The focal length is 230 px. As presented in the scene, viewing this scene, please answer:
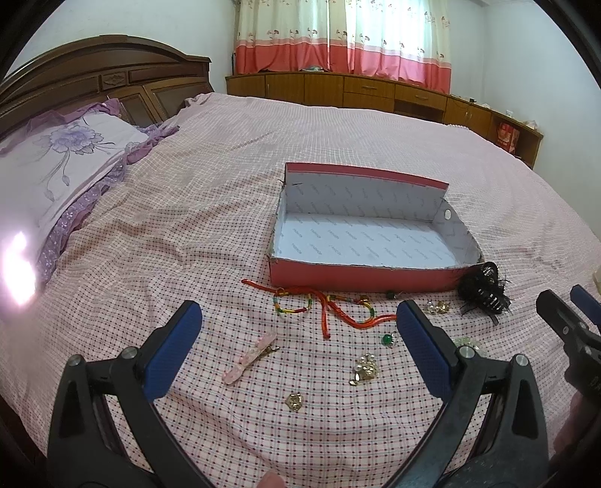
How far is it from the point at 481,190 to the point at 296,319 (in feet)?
1.87

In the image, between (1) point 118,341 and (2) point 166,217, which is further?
(2) point 166,217

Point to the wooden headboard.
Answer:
(94,75)

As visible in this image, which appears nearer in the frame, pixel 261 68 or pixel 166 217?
pixel 166 217

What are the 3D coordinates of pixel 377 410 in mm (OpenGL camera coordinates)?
(66, -139, -143)

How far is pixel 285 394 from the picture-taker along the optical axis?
0.525ft

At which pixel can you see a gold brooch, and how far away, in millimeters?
(364, 369), 176 millimeters

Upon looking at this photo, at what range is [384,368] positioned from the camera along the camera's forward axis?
0.574 feet

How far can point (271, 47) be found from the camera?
1.70 metres

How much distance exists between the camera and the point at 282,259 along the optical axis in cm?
22.7

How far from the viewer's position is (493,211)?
0.38m

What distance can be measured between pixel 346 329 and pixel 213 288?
5.82 inches

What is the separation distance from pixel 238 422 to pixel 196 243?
236 mm

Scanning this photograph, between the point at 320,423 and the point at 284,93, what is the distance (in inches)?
90.43

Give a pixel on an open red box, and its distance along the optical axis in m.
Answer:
(361,276), 0.230 m

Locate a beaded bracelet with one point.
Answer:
(331, 306)

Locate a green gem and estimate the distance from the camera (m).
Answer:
(386, 339), 0.197 m

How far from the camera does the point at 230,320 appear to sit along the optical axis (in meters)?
0.21

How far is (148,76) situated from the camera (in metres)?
0.77

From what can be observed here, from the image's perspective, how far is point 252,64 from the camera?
1783mm

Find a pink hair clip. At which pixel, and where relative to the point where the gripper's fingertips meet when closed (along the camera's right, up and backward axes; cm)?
(250,357), offset (-4.1, -7.0, -5.3)

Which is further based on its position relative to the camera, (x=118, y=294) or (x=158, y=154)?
(x=158, y=154)

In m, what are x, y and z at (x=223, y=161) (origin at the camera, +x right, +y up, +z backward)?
(-0.186, 0.201, -0.542)
